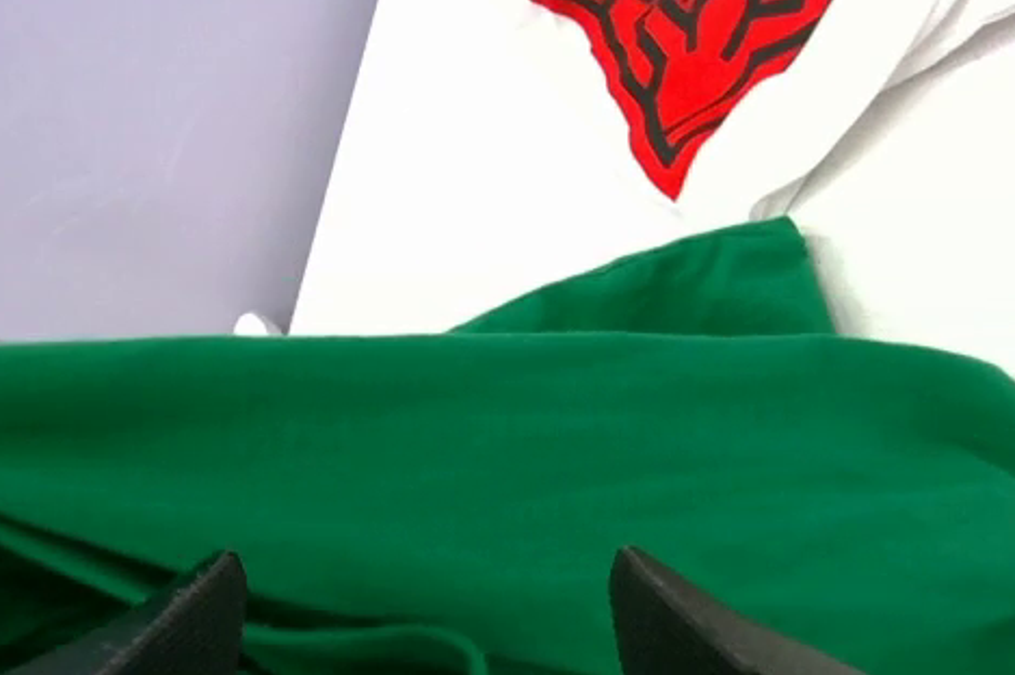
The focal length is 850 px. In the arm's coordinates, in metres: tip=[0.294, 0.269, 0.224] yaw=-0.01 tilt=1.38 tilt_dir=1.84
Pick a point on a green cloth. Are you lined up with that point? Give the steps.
Green cloth: at (427, 500)
Going straight down, the gripper lands at: (788, 613)
Error right in the image ≈ -0.034 m
Error up in the image ≈ 0.022 m
Image right, in the arm's axes = (cos(yaw), sin(yaw)) = (cos(-0.01), sin(-0.01)) = (1.000, -0.010)
Image up, in the arm's axes = (-sin(yaw), cos(yaw)) = (0.010, 1.000)
Move = error right · image right + error up · image up = -0.034 · (1.000, -0.010) + 0.022 · (0.010, 1.000) = (-0.034, 0.022) m
Target = tip + move = (0.294, 0.269) + (-0.034, 0.022) = (0.260, 0.291) m
Distance to move = √((-0.034)² + 0.022²) = 0.040 m
Lined up (within 0.02 m)? 0.040 ≥ 0.02, so no
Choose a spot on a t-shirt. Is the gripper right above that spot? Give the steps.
T-shirt: at (745, 37)
Going straight down, the gripper lands at: (788, 613)
Error right in the image ≈ -0.032 m
Error up in the image ≈ 0.262 m
Image right, in the arm's axes = (cos(yaw), sin(yaw)) = (cos(-0.01), sin(-0.01)) = (1.000, -0.010)
Image up, in the arm's axes = (-sin(yaw), cos(yaw)) = (0.010, 1.000)
Move = error right · image right + error up · image up = -0.032 · (1.000, -0.010) + 0.262 · (0.010, 1.000) = (-0.029, 0.262) m
Target = tip + move = (0.294, 0.269) + (-0.029, 0.262) = (0.265, 0.531) m
Distance to move = √((-0.029)² + 0.262²) = 0.264 m
Lined up (within 0.02 m)? 0.264 ≥ 0.02, so no
